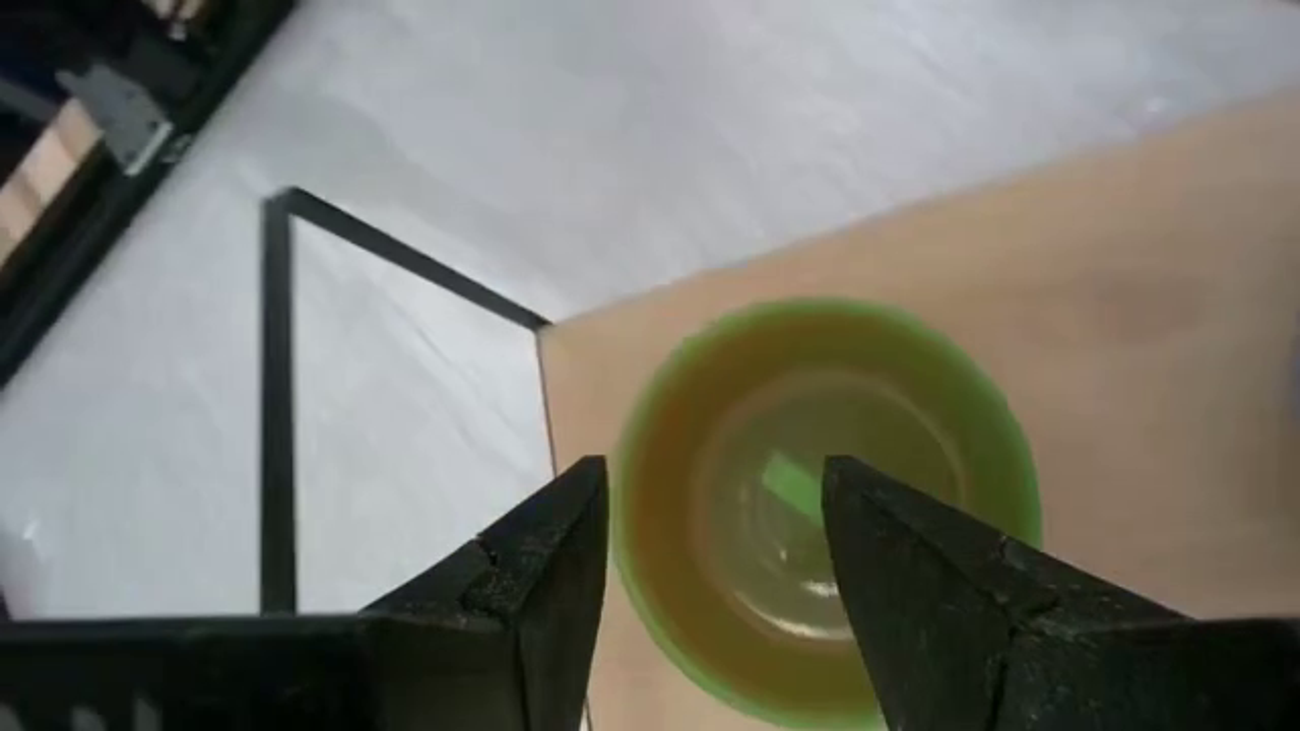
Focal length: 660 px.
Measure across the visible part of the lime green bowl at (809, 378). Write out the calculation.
True span ≈ 11.6 cm
Edges: (672, 663), (947, 340)
Apparent span = √((947 - 672)² + (663 - 340)²) = 424 px
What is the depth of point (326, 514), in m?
0.389
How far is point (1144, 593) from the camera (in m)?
0.198
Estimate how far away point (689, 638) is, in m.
0.183
